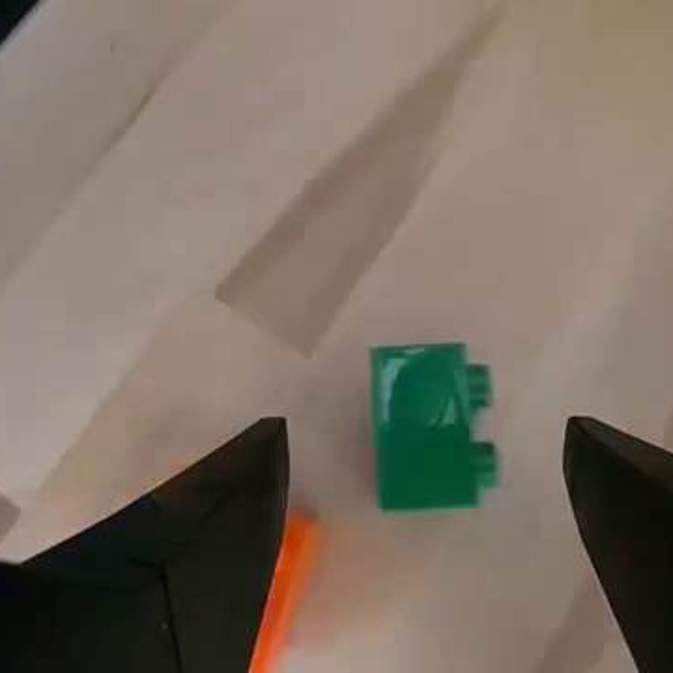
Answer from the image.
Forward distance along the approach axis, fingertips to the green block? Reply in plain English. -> 0.5 inches from the fingertips.
